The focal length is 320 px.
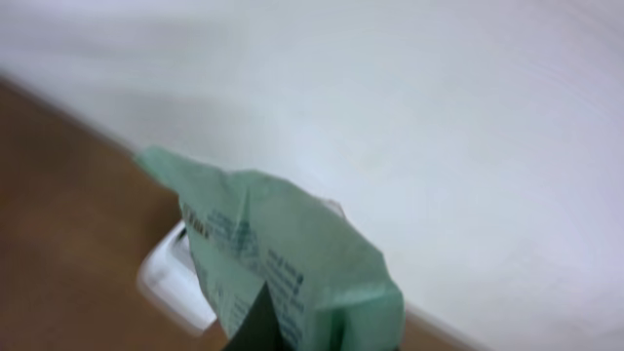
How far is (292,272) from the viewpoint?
2.85 inches

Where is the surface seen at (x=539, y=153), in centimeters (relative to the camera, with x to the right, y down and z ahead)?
(17.0, -1.5, 23.2)

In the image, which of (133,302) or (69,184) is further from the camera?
(69,184)

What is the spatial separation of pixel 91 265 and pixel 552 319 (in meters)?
0.505

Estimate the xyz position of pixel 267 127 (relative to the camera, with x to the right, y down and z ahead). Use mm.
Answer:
(-41, -47, 315)

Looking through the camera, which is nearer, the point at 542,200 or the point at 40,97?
the point at 542,200

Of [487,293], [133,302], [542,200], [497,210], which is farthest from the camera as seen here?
[487,293]

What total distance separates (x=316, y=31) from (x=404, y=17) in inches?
2.48

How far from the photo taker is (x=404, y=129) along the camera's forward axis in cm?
26.0

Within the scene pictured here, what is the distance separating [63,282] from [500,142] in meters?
0.415

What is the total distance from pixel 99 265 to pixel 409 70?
1.162ft

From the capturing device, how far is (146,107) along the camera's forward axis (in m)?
0.361

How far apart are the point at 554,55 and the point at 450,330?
0.393 m

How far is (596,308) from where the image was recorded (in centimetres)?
31.5

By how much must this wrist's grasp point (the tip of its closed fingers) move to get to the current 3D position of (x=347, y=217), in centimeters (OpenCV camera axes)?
(4.4, 1.5, 26.9)

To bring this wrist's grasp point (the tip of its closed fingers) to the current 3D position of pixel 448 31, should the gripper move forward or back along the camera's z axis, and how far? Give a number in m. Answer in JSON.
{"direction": "forward", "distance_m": 0.106}

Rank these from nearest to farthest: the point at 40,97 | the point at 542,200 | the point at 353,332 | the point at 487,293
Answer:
1. the point at 353,332
2. the point at 542,200
3. the point at 487,293
4. the point at 40,97

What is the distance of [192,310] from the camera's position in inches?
12.55

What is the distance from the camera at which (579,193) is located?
9.50 inches

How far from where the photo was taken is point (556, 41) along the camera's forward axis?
184 millimetres

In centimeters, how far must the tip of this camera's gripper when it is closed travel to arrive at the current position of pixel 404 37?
18.5

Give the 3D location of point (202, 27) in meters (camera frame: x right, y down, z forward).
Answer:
(-0.090, -0.124, 0.265)

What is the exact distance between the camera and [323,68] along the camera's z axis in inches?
9.85

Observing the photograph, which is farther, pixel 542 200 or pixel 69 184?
pixel 69 184

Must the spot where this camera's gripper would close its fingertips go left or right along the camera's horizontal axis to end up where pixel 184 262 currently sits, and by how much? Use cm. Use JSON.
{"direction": "left", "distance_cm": 12.0}

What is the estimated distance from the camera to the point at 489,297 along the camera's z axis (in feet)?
1.199
